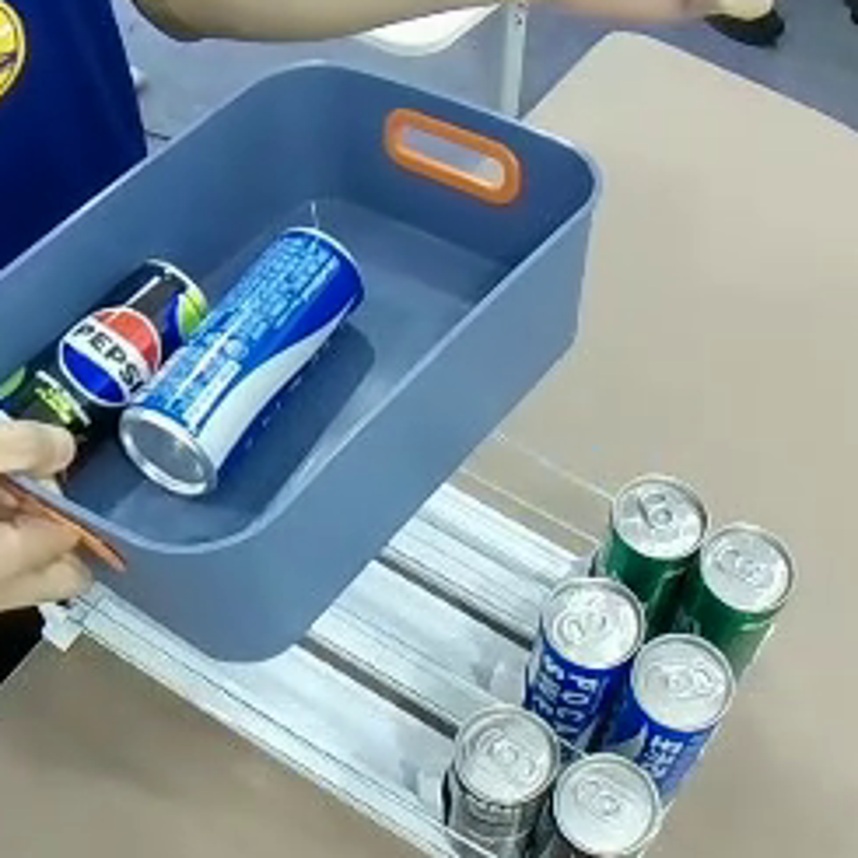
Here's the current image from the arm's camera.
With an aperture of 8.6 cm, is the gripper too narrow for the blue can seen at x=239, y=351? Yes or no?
no
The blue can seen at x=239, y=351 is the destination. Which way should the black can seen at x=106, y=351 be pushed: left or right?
right
